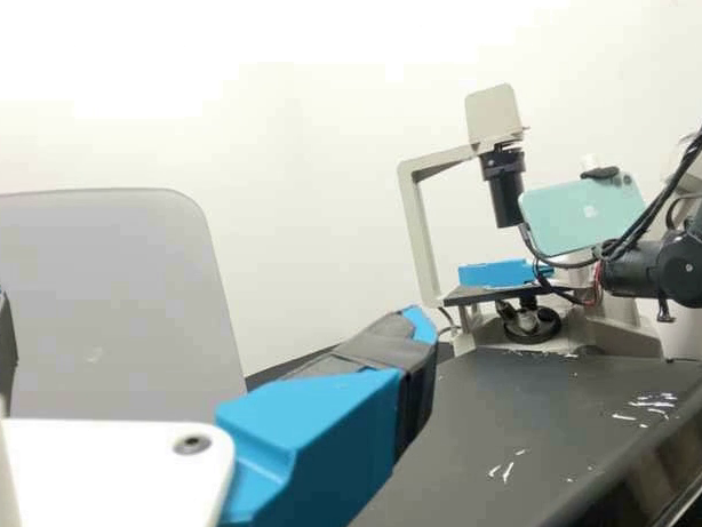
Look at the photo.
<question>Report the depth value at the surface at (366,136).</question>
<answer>110.3 centimeters</answer>
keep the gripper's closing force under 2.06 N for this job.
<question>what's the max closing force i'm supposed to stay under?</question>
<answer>you should stay under 2.06 N.</answer>
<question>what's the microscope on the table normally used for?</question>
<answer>looking at tiny things up close</answer>
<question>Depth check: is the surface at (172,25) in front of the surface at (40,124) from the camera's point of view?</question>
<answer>No</answer>
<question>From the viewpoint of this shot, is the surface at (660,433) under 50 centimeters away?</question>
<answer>Yes</answer>
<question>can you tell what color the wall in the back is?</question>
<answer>white or off-white</answer>
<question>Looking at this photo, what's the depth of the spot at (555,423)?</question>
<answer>34.2 centimeters</answer>
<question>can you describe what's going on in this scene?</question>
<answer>a blue gripper finger with dark wrapping reaches in over a dark tabletop with some white scuff marks. at the back there's a light-colored microscope with a blue object on its stage, and a mint green phone and a black robot arm with cables are next to it. a grey rounded panel stands on the left against a pale wall.</answer>
